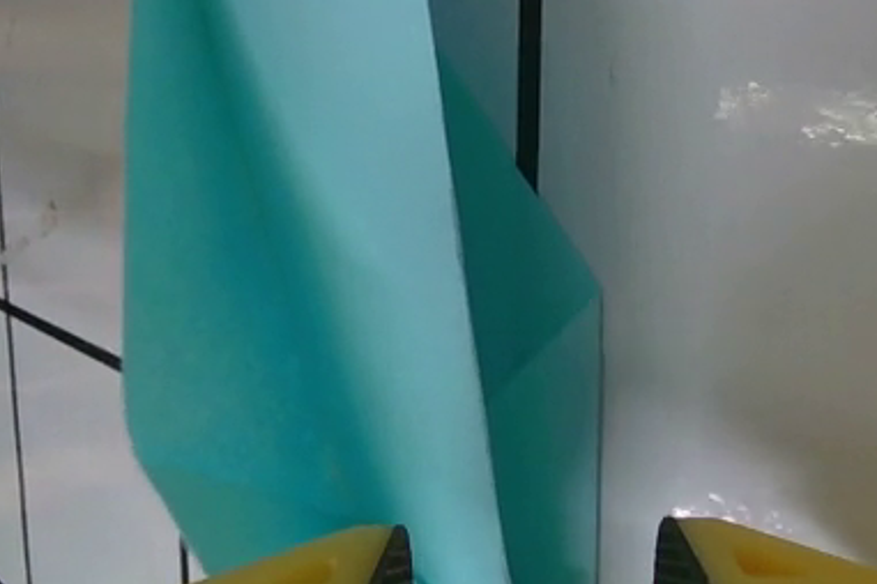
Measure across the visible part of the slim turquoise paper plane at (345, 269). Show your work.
True size ≈ 6.3 cm
Endpoints: (127, 269), (583, 269)
Size in the image = 583 − 127 = 456 px
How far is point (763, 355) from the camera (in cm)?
10.2
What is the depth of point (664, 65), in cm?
10.6
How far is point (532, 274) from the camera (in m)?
0.121
